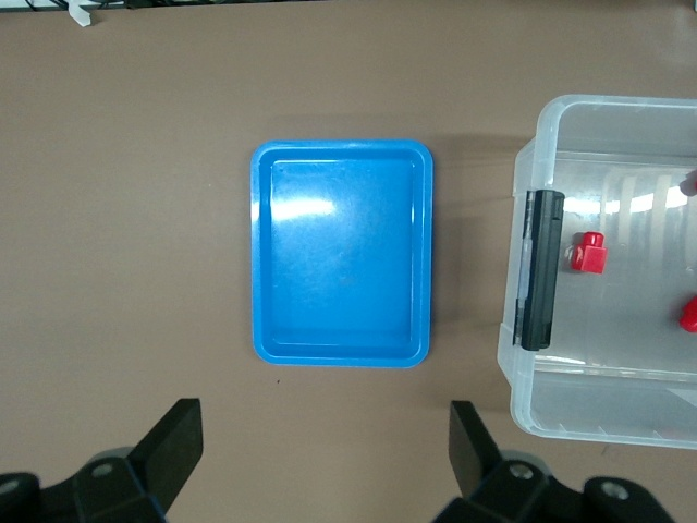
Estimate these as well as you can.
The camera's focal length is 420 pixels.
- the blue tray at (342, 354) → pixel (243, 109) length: 40.2 cm
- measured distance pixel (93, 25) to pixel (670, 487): 114.0 cm
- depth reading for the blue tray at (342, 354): 64.6 cm
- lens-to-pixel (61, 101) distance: 65.3 cm
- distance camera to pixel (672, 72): 60.0 cm
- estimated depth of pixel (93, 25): 64.1 cm
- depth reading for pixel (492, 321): 64.6 cm
